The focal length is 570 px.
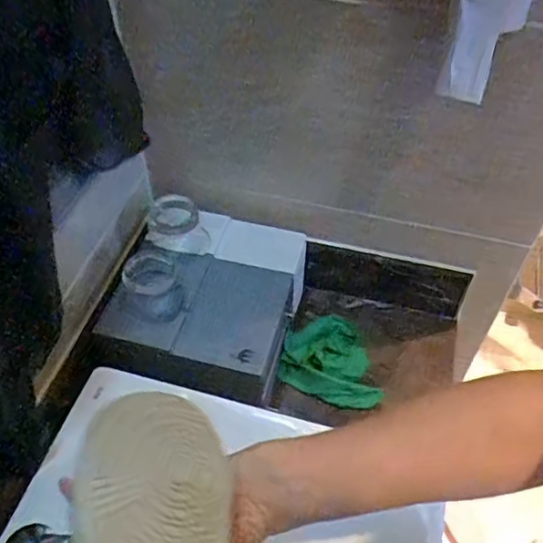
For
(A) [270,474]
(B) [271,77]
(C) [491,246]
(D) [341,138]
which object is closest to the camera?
(A) [270,474]

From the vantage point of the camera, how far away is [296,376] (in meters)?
0.82

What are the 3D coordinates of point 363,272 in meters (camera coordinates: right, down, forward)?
(0.142, 0.002, 0.884)

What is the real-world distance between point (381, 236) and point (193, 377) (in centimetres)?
34.1

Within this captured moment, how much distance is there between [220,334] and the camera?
2.353 feet

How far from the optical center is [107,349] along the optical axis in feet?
2.31

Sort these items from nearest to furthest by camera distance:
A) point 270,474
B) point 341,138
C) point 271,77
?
1. point 270,474
2. point 271,77
3. point 341,138

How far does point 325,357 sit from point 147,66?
0.46 m

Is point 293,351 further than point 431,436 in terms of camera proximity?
Yes

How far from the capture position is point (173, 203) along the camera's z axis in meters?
0.78

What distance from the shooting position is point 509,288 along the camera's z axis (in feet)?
2.88

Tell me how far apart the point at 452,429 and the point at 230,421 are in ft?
1.04

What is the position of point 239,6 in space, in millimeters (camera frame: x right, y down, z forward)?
(-34, -275, 593)

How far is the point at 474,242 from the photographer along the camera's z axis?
820 millimetres

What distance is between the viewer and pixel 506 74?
24.38 inches

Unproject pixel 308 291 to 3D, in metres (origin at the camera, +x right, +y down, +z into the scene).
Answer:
(0.059, 0.032, 0.920)

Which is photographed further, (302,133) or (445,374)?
(445,374)

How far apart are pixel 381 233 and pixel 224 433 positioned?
1.212 ft

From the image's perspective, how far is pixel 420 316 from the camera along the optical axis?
0.90 meters

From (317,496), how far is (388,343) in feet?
1.72

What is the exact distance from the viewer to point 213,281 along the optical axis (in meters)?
0.75

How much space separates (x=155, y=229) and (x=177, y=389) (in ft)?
0.77
